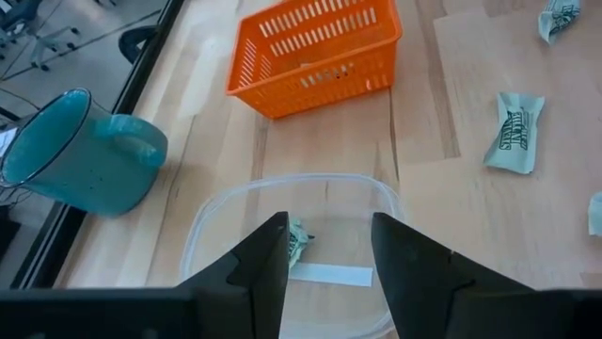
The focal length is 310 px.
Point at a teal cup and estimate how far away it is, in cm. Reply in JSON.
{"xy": [87, 153], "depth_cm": 27.1}
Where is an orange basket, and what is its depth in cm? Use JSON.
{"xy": [316, 34], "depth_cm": 32.5}
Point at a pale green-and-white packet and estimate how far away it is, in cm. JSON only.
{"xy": [511, 153], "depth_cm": 19.6}
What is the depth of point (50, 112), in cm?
31.3
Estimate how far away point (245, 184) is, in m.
0.283
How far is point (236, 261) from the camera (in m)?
0.069
